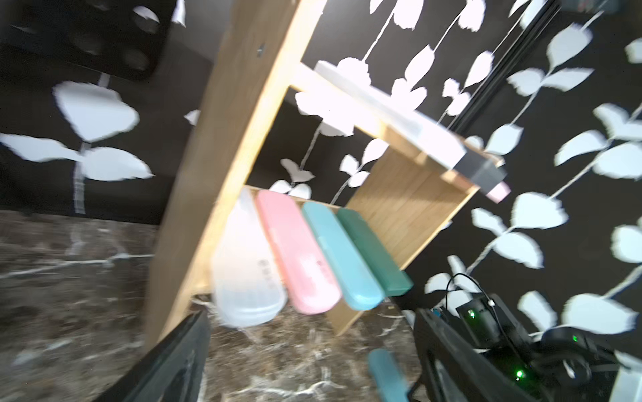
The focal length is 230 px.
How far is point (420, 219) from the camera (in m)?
0.436
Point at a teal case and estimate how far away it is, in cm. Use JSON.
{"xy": [393, 279], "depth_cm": 39.4}
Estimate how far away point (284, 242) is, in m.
0.323
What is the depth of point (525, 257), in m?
0.617
